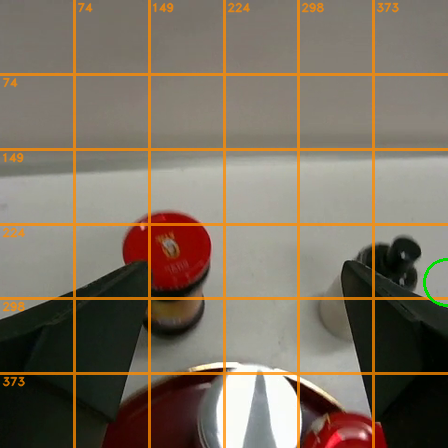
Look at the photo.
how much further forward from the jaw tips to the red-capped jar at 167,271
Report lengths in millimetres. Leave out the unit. 61
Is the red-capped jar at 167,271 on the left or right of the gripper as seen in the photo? left
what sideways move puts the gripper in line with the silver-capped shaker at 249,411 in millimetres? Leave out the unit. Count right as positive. +1
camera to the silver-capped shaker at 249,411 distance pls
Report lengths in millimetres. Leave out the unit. 202
